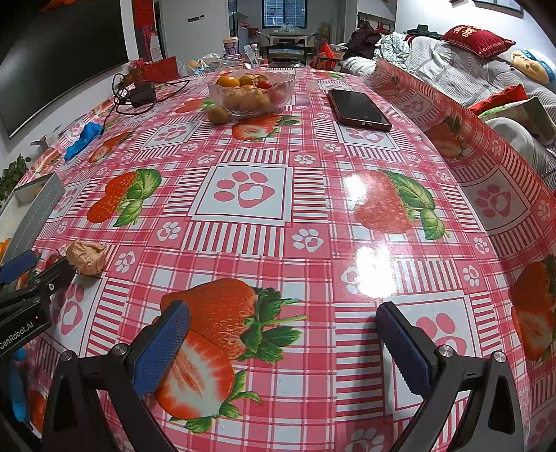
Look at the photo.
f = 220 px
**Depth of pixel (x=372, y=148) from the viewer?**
around 8.8in

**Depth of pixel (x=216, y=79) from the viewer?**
around 19.1in

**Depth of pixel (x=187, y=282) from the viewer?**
around 4.8in

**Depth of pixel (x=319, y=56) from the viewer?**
around 72.4in

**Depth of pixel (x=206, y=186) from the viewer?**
around 7.0in

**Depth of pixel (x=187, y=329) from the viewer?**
around 3.9in

